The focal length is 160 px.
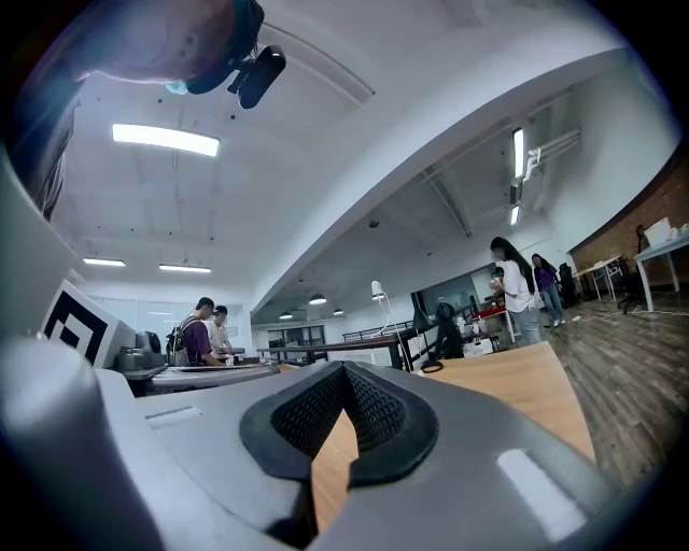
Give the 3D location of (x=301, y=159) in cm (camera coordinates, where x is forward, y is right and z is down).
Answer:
(218.0, -66.8, -186.8)

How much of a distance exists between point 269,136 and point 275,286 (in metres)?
2.495

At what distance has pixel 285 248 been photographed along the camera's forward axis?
265.1 cm

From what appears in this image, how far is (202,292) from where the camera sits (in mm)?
3806

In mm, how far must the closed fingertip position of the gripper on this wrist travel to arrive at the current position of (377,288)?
1171

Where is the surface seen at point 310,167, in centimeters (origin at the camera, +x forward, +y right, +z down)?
(218.1, -52.0, -170.6)

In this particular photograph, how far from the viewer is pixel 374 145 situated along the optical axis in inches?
50.49

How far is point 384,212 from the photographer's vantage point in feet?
11.475

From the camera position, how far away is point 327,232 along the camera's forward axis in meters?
1.729

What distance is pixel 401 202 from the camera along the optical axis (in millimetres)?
3271

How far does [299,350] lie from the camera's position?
204.5cm

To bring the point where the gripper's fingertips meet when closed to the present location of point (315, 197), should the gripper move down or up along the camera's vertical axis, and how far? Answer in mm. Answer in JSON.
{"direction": "up", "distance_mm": 1135}

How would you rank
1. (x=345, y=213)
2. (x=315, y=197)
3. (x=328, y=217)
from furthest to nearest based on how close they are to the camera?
(x=315, y=197) > (x=328, y=217) > (x=345, y=213)

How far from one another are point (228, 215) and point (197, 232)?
3.616ft

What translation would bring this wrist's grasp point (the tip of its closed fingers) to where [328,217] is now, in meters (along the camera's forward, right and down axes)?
(1.593, -0.163, -0.711)

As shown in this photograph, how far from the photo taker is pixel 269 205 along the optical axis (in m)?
2.910

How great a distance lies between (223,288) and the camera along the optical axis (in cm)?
420.6

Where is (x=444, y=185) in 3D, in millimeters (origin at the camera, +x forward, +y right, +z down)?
(2745, 2033, -1895)

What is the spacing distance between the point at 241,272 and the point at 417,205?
5336 mm

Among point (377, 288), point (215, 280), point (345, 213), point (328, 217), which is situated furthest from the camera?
point (215, 280)

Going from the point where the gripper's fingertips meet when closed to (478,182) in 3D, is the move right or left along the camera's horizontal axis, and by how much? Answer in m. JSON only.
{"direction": "right", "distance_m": 2.971}

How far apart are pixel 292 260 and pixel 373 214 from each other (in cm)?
222.0

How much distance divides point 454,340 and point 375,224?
2307 mm

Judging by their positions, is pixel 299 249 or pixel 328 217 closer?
pixel 328 217

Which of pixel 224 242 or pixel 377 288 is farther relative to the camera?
pixel 224 242

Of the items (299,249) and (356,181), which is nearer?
(356,181)

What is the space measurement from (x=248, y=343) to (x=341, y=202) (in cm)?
442.3
